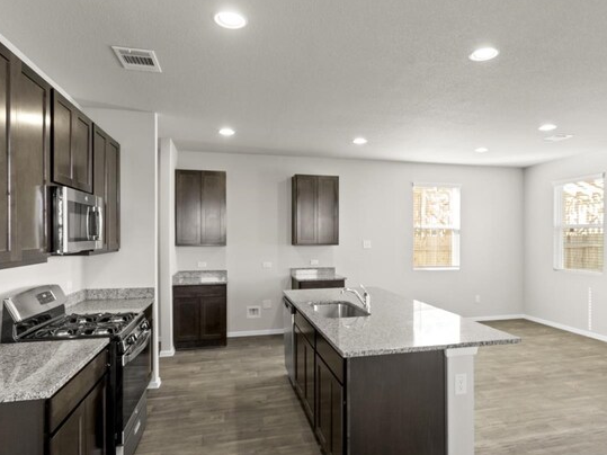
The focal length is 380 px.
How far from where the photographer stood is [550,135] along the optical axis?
4.49 metres

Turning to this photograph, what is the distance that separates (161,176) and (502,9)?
156 inches

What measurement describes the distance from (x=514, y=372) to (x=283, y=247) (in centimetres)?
336

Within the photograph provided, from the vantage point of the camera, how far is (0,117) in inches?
69.0

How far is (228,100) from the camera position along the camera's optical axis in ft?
11.1

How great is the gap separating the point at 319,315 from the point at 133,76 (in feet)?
7.53

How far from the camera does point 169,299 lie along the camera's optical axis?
4.65 meters

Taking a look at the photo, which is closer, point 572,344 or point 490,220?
point 572,344

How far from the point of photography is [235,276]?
5.60m

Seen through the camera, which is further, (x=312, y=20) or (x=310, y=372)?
(x=310, y=372)

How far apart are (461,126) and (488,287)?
3.61 m

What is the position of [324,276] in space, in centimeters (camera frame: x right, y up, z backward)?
(33, -76, -585)

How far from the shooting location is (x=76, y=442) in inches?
72.6

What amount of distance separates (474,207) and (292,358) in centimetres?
457

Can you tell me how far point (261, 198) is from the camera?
18.7 feet

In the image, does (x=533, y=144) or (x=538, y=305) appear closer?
(x=533, y=144)

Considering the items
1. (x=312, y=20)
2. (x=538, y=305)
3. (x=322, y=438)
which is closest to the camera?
(x=312, y=20)

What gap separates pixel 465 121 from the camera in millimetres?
3930

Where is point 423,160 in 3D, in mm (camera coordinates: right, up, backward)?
(1971, 1097, -6106)

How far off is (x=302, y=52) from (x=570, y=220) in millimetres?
5473

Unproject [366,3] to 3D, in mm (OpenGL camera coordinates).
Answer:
(321, 1135, -1895)

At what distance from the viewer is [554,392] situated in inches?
140

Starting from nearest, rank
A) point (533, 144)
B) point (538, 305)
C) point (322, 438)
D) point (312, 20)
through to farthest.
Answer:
point (312, 20), point (322, 438), point (533, 144), point (538, 305)
